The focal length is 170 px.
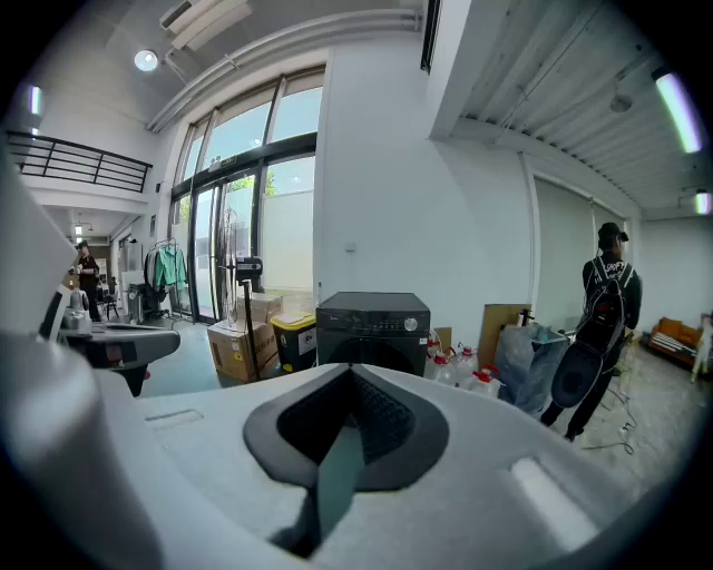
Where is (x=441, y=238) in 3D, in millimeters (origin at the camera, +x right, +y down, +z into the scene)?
(796, -392, 1404)

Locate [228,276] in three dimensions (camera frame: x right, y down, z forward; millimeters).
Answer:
(-1877, -81, 2209)

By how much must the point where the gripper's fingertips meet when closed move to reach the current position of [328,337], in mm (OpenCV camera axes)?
(-131, 247, 770)

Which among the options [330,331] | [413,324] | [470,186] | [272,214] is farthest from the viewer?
[272,214]

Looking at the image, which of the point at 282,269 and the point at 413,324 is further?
the point at 282,269

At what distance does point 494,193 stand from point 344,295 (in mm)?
1737

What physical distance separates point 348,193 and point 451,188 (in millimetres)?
982

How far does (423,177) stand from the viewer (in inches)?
53.51

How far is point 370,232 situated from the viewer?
59.30 inches

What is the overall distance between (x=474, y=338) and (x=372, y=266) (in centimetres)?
127.5

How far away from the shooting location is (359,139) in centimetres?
140.2

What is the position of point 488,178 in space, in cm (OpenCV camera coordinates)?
(133.0, -102.2, 124.7)

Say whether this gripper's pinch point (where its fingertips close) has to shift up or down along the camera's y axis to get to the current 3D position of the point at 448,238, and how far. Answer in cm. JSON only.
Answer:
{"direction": "up", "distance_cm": 44.6}

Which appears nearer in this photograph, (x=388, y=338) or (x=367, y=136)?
(x=388, y=338)

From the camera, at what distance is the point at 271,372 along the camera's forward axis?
1.46 meters

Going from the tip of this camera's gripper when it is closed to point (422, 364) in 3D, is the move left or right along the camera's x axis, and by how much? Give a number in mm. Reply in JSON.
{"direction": "right", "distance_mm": 371}

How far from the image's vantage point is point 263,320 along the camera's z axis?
1586mm

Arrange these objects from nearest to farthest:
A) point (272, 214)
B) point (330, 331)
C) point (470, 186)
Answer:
point (330, 331) → point (470, 186) → point (272, 214)

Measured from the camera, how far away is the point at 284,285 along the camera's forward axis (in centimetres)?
206.9

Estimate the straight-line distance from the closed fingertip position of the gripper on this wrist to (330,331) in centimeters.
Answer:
79.9

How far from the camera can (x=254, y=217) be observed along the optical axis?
2009mm

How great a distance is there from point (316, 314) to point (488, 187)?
1.91 m

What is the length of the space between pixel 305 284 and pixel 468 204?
1.94 metres

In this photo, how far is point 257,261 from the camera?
1.03 metres

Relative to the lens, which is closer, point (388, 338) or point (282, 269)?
point (388, 338)

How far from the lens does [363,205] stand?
1.49 m

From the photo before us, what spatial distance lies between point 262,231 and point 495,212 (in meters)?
2.69
